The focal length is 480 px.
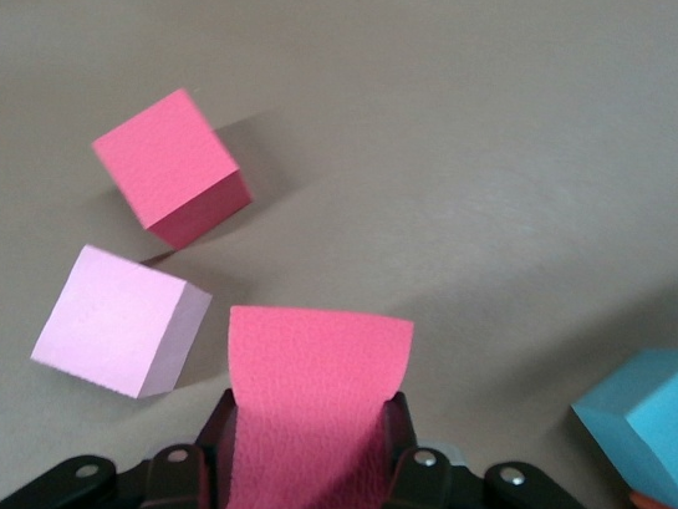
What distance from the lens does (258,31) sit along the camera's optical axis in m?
0.35

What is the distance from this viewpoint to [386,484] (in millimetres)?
138

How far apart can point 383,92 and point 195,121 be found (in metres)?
0.14

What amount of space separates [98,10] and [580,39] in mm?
356

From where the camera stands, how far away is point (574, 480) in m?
0.29

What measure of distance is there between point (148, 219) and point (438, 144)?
0.642 ft

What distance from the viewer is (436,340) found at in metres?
0.31

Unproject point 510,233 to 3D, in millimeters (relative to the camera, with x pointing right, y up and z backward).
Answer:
(115, 14, -322)

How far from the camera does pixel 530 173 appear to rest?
33.0 cm

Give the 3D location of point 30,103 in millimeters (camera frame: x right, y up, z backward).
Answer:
(-216, 106, -336)

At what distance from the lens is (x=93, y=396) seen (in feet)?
0.98

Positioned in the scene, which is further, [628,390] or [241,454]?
[628,390]

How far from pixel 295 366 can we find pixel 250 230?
7.29 inches

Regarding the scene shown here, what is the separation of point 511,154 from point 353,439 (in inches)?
10.04

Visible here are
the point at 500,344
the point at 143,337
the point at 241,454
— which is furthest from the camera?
the point at 500,344

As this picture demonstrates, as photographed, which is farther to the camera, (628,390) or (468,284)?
(468,284)

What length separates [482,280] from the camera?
316mm

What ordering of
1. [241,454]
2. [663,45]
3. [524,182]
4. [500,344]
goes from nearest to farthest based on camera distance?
[241,454]
[500,344]
[524,182]
[663,45]

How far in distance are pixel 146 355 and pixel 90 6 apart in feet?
0.89

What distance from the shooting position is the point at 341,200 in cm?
32.6

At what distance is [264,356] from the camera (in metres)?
0.15

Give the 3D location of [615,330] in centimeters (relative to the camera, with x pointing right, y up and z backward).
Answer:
(18.0, -4.9, -31.0)

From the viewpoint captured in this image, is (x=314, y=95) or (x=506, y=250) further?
(x=314, y=95)
